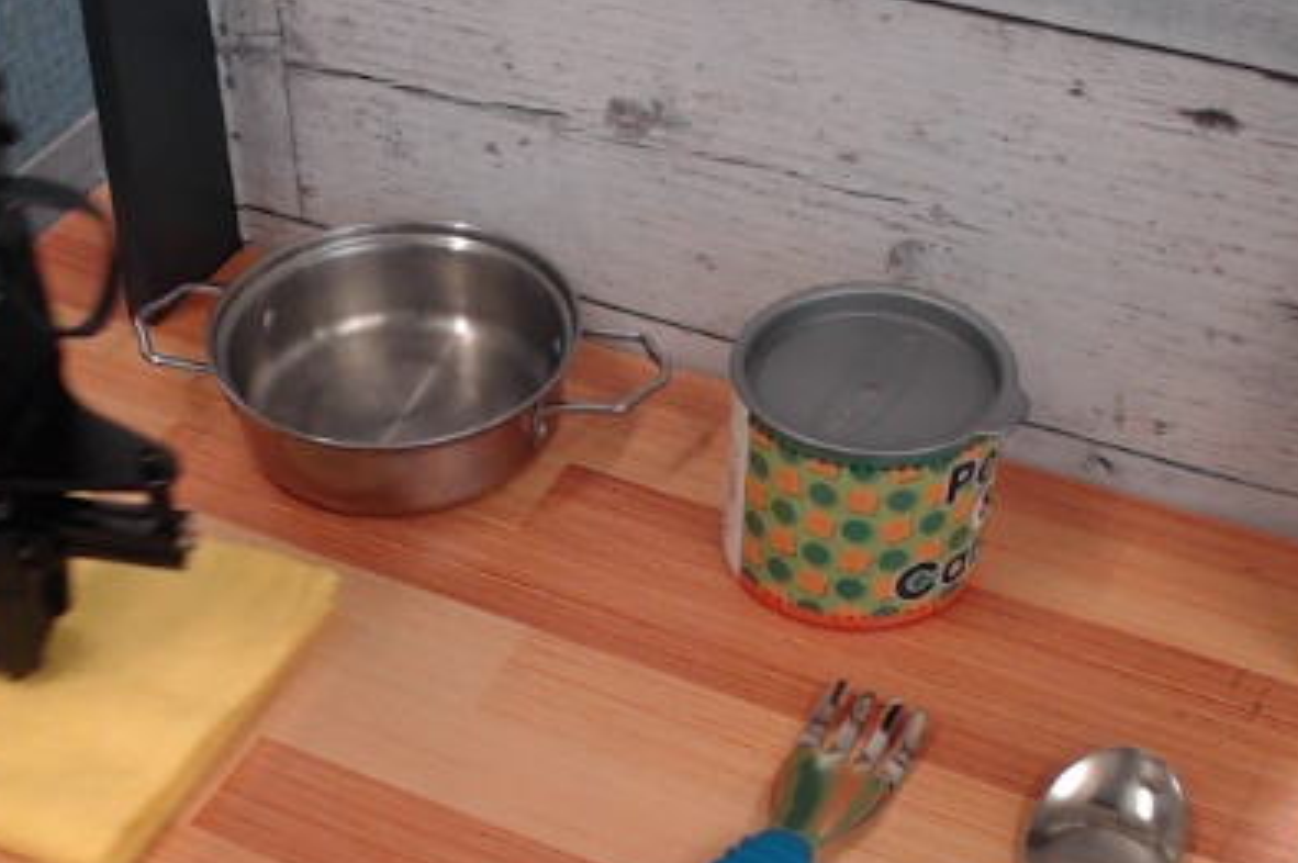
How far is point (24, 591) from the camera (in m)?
0.454
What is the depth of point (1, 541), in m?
0.442
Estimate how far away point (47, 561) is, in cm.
45.5
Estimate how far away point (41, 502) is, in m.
0.447
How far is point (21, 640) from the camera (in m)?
0.470
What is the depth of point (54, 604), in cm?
48.4
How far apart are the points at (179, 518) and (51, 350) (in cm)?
5.0
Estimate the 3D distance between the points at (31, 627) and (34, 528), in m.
0.029
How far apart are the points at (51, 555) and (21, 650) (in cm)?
3.0
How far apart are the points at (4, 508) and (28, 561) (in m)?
0.013
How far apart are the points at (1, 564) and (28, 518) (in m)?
0.013
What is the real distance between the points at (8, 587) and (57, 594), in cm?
3.2
